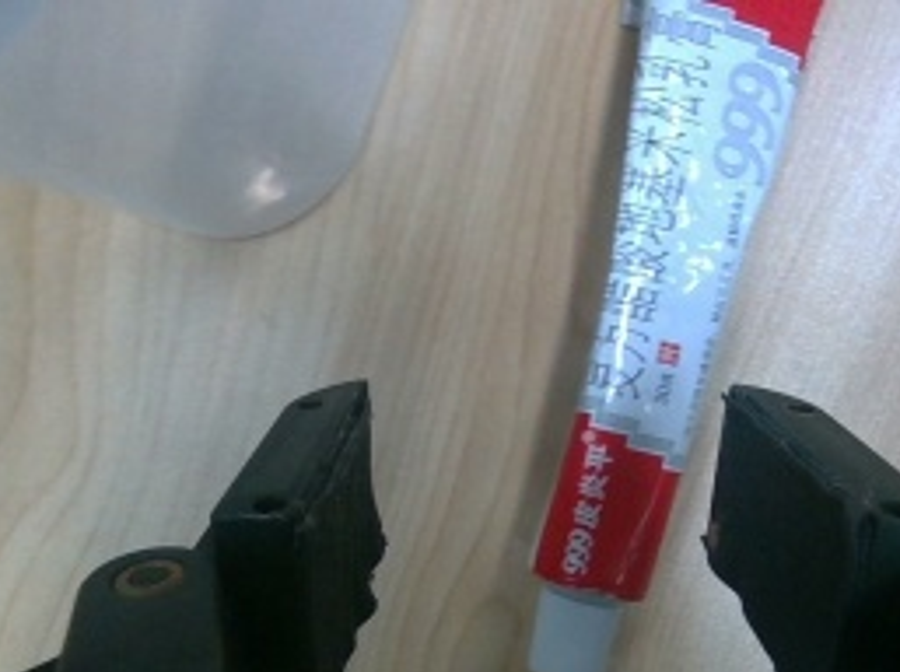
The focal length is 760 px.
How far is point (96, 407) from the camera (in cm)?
15.8
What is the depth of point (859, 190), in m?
0.137
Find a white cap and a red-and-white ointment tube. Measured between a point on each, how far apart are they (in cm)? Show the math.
White cap: pixel (576, 624), depth ≈ 13.2 cm
Red-and-white ointment tube: pixel (719, 47), depth ≈ 12.8 cm
Gap across the image ≈ 10.1 cm
Depth gap = 13.2 − 12.8 = 0.4 cm
Total distance = √(gap across the image² + depth gap²) = √(10.1² + 0.4²) = 10.1 cm
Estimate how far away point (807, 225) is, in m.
0.139
